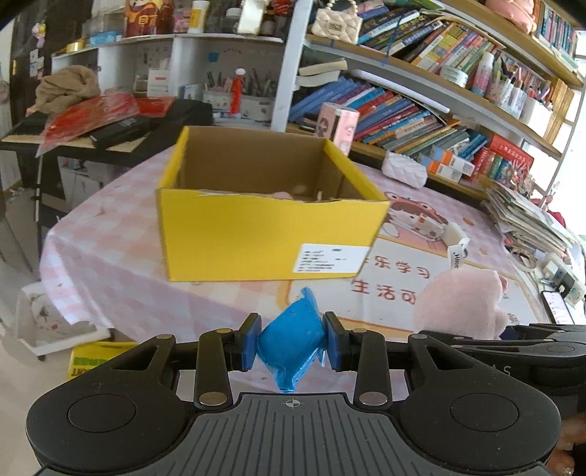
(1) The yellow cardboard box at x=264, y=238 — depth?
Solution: Roughly 276 mm
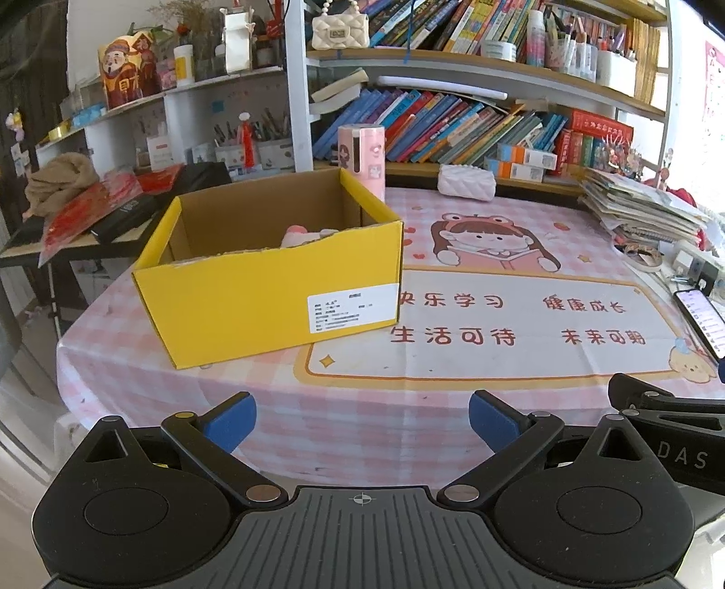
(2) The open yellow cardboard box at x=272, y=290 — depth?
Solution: Roughly 283 mm
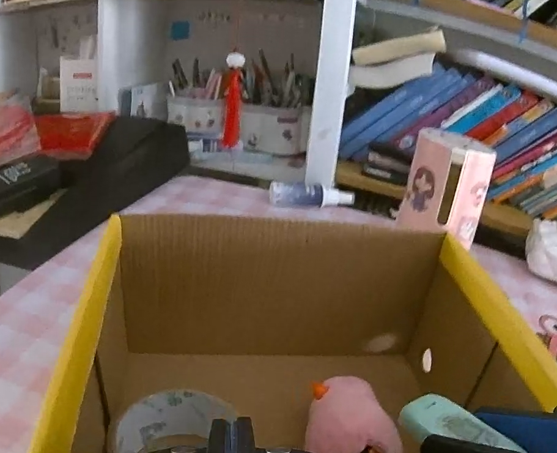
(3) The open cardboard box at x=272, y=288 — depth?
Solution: Roughly 318 mm
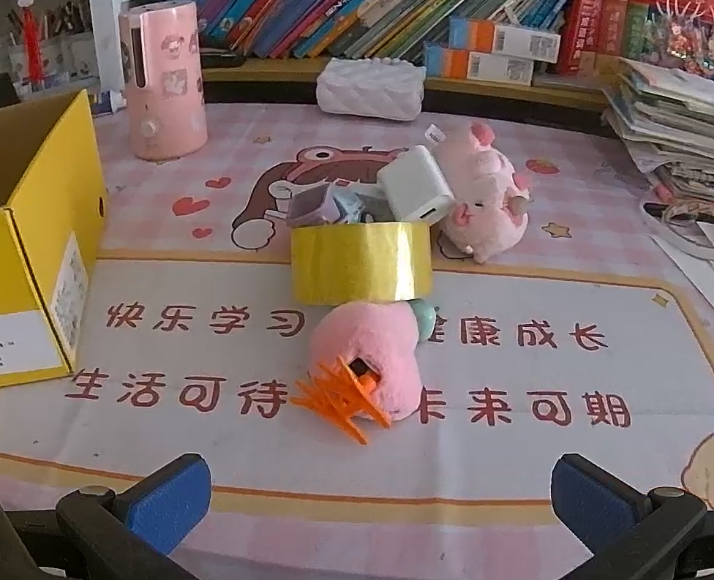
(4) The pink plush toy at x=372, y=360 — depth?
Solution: Roughly 258 mm
